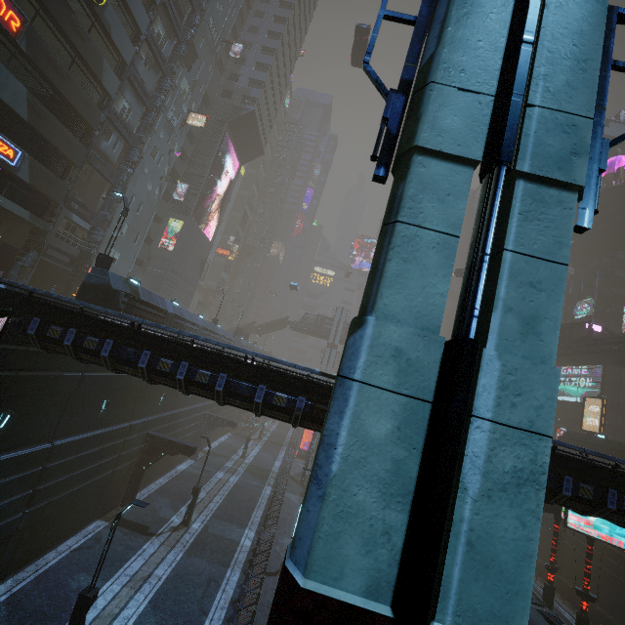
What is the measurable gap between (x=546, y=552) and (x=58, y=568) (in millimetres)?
43843

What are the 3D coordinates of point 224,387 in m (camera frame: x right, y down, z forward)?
(-2.89, 2.44, 10.21)

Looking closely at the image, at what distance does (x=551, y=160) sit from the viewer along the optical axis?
3.48 meters

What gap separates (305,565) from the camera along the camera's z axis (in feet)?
8.98

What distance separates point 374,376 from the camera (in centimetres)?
303

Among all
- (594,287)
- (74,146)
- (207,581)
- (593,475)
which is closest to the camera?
(593,475)

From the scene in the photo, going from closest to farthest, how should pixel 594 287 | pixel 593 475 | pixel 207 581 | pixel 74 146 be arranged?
1. pixel 593 475
2. pixel 207 581
3. pixel 74 146
4. pixel 594 287

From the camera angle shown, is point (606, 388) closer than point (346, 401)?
No

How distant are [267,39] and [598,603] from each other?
75984mm

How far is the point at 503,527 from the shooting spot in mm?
2764

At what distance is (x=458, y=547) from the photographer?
8.97ft

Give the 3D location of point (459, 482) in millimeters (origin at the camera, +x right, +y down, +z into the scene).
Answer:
(1335, 1548, 2838)

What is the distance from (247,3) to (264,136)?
18.2 metres

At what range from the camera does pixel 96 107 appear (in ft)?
72.4

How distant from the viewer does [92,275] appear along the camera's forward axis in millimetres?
16000

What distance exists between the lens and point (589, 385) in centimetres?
4606

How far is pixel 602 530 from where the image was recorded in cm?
1677

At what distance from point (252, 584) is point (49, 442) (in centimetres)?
1257

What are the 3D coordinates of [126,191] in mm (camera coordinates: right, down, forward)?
(-18799, -12187, 31578)

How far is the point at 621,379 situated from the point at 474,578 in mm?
57390

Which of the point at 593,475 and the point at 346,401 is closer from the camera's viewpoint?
the point at 346,401

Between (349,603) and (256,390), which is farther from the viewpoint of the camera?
(256,390)

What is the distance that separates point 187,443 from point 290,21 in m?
61.0
